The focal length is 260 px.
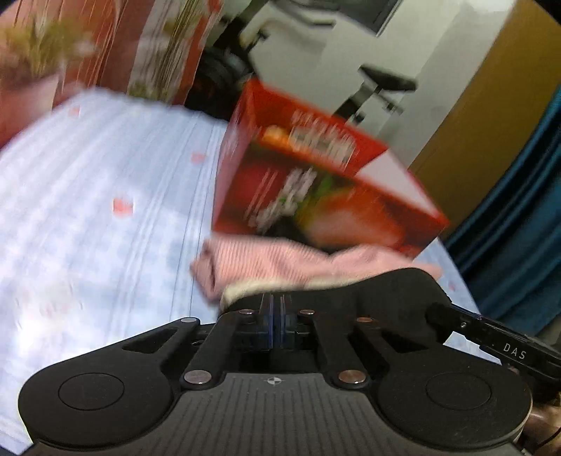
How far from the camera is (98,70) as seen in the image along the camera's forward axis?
1.290 ft

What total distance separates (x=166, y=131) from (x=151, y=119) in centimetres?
5.2

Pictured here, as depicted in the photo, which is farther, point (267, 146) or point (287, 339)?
point (267, 146)

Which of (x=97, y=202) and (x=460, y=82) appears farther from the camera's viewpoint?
(x=460, y=82)

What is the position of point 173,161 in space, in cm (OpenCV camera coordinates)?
(-14.5, -10.9, 34.4)

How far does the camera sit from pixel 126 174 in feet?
0.930

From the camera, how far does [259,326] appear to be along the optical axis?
0.098 m

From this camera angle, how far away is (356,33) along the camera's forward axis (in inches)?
37.10

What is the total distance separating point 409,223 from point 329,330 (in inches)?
10.55

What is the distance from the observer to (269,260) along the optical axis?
0.240 meters

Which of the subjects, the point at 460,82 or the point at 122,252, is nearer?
the point at 122,252

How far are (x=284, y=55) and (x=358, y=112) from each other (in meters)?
0.494

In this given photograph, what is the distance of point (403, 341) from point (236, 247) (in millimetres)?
182

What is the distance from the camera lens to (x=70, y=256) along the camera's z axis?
0.183 metres

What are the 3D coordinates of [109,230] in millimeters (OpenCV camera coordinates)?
(-165, -7, 223)

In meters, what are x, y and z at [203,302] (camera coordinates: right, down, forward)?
(-0.063, 0.057, 0.222)

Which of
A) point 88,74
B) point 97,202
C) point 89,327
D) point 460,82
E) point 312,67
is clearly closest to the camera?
point 89,327

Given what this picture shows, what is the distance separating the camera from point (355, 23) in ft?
2.978

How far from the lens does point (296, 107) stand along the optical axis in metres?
0.397

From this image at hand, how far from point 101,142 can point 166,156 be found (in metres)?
0.107

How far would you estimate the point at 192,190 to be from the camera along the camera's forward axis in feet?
1.046

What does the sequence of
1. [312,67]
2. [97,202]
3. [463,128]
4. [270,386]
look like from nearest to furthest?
[270,386]
[97,202]
[463,128]
[312,67]

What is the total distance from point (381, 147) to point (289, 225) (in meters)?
0.318
